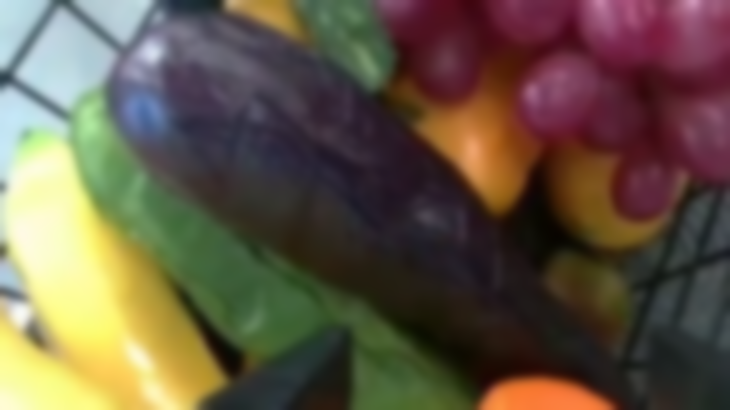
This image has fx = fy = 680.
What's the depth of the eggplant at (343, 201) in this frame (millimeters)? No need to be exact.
About 135 mm
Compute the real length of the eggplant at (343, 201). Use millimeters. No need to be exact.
About 131 mm
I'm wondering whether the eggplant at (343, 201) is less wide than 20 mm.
No
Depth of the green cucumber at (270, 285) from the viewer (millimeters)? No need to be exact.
About 157 mm
